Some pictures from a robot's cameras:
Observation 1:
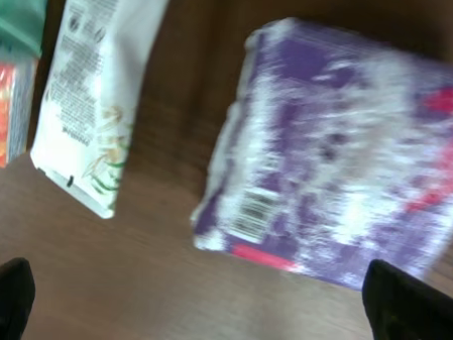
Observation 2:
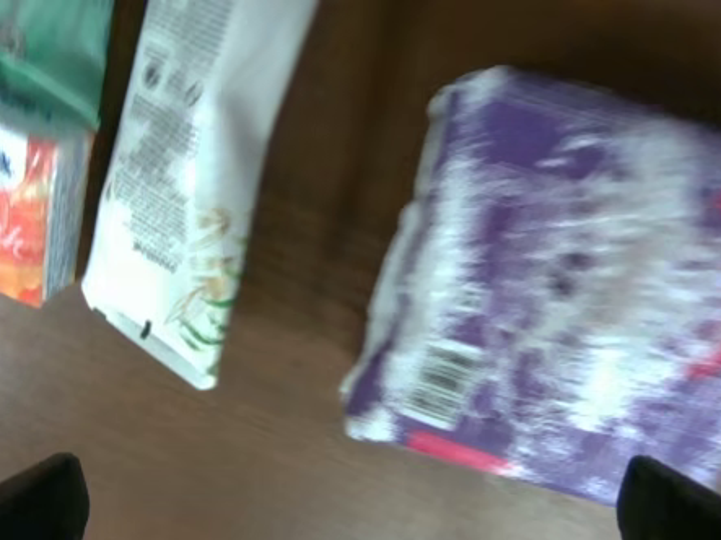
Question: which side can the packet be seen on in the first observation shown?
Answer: Left

